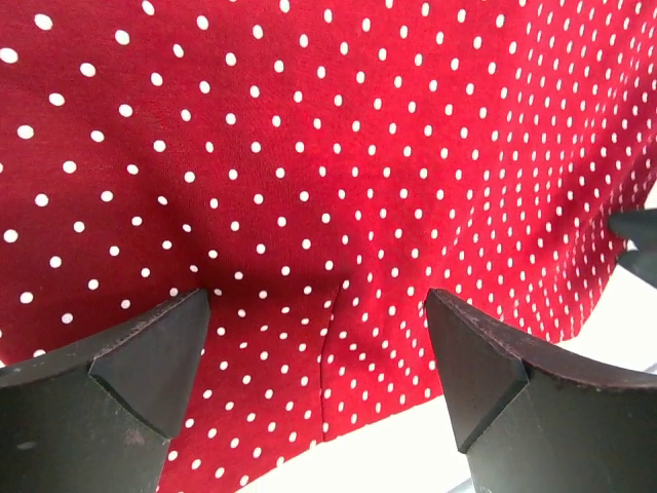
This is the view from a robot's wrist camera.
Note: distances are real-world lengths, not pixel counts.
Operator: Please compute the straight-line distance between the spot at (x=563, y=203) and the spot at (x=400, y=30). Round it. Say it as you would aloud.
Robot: fifteen centimetres
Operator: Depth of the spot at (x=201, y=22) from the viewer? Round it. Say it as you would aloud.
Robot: eleven centimetres
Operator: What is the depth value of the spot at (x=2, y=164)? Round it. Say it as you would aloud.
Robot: ten centimetres
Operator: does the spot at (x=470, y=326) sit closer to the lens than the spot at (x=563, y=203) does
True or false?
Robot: true
